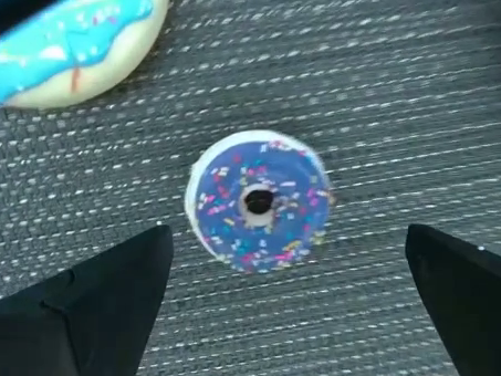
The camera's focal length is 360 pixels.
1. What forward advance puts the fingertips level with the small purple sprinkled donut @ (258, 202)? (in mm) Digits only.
13
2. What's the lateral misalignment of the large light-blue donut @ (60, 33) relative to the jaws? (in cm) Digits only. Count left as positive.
6.1
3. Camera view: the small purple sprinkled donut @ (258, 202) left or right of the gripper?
left
